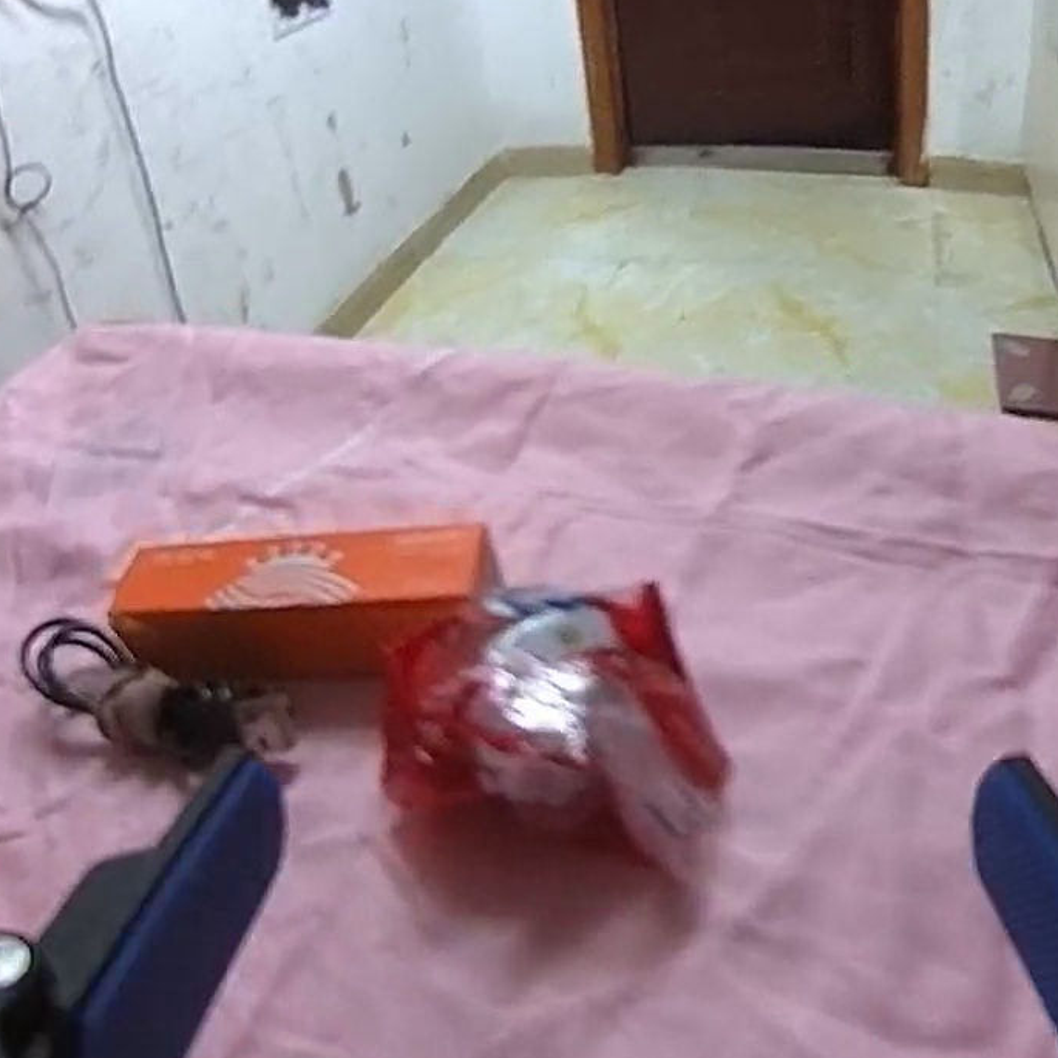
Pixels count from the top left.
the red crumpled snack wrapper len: 6.7 cm.
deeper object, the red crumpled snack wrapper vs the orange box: The orange box.
